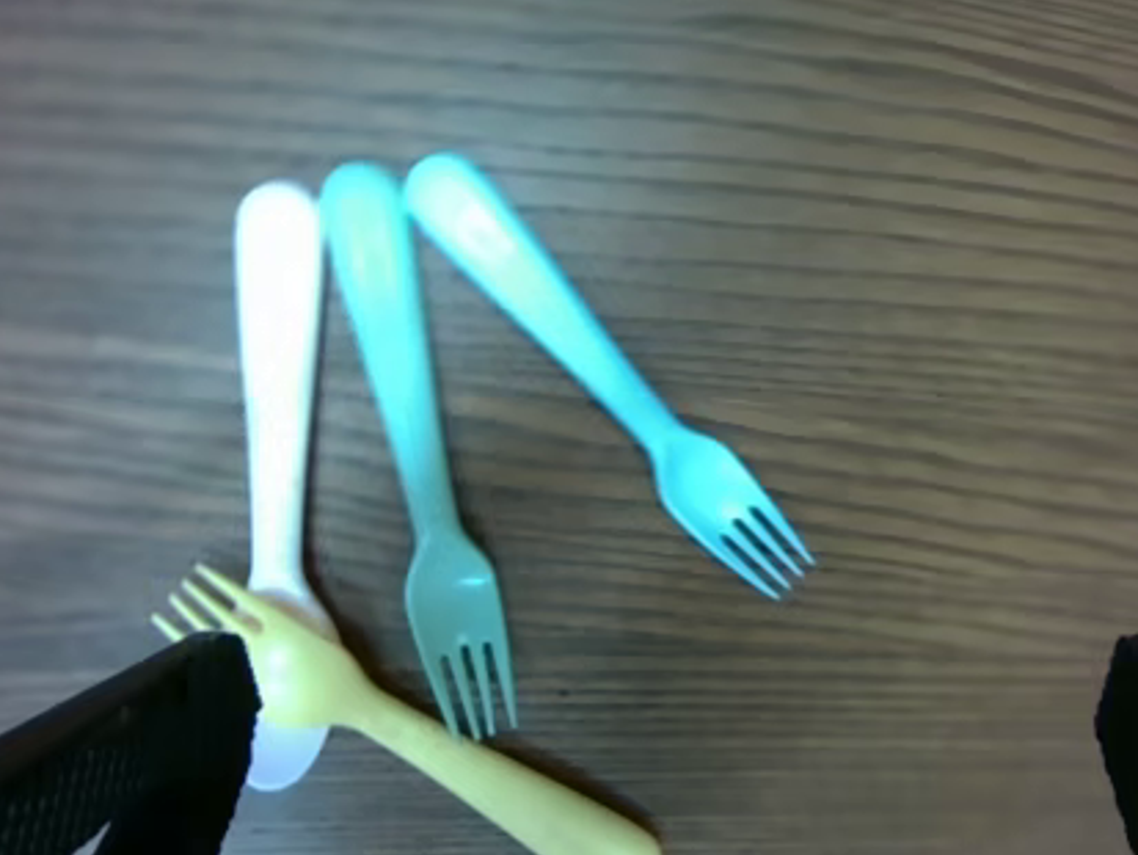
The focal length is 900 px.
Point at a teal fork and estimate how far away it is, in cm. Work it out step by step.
Pixel: (447, 588)
Endpoints: (345, 167), (486, 732)
Size in pixels = √((486 − 345)² + (732 − 167)²) = 582 px
Real size ≈ 16.3 cm
Depth = focal length × real size / size in pixels = 900 × 16.3 / 582 = 25.2 cm
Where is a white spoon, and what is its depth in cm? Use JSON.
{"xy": [276, 244], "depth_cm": 23.6}
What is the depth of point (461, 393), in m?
0.253
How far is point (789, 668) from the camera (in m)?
0.276
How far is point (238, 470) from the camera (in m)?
0.243
